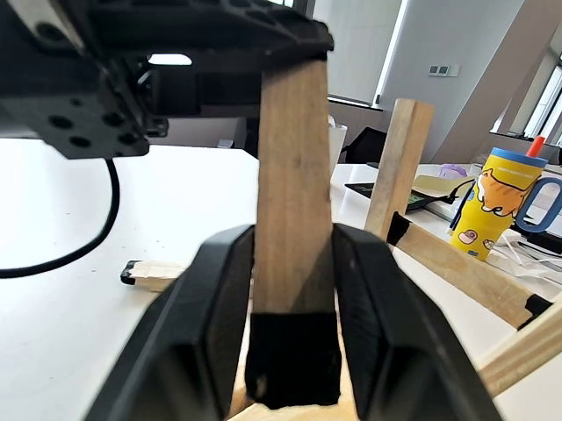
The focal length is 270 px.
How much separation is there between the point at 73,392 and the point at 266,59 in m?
0.251

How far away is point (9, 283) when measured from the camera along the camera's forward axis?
26.1 centimetres

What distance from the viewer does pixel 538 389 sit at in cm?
26.9

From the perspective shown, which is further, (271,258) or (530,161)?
(530,161)

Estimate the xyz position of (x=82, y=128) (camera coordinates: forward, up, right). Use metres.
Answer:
(0.087, 0.031, -0.066)

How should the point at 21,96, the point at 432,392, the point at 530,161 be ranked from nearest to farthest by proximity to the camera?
the point at 432,392 < the point at 21,96 < the point at 530,161

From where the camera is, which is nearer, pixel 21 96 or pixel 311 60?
pixel 21 96

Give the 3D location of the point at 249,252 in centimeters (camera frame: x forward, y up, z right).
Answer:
(9.3, -1.0, -1.3)

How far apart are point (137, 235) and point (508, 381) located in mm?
416

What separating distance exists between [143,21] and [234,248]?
71 mm

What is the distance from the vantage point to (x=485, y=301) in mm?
183

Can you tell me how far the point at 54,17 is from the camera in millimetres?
64

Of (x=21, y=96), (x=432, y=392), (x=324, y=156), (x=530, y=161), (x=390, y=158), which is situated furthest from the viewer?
(x=530, y=161)

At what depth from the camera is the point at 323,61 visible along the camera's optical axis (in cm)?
11.5

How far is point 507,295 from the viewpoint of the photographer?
173 millimetres

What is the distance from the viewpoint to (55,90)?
0.238 feet

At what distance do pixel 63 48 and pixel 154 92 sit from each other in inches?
1.62

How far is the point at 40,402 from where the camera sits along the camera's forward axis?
18.1cm

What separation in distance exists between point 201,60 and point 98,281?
0.290m

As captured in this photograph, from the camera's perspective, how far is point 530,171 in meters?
0.435

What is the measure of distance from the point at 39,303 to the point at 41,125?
252 millimetres

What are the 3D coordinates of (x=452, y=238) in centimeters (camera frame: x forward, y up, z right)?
(55.4, -3.1, 34.5)

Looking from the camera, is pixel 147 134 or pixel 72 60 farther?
pixel 147 134
